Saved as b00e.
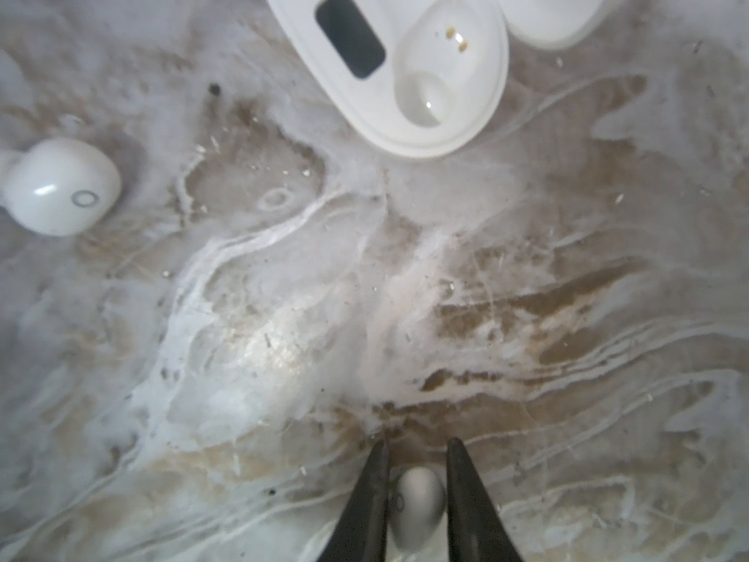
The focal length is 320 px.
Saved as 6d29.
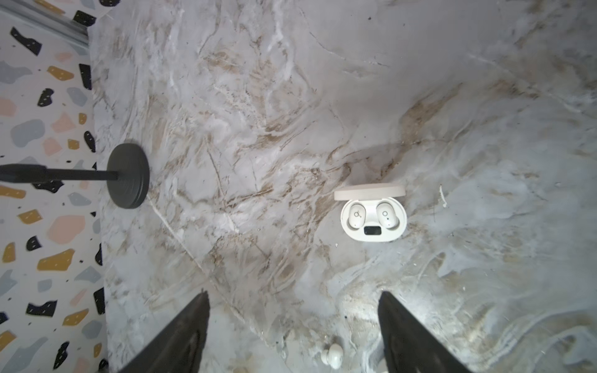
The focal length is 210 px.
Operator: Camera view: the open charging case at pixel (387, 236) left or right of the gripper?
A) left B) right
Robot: B
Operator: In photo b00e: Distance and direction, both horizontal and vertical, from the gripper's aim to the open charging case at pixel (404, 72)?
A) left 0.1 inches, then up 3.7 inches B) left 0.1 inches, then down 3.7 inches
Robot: A
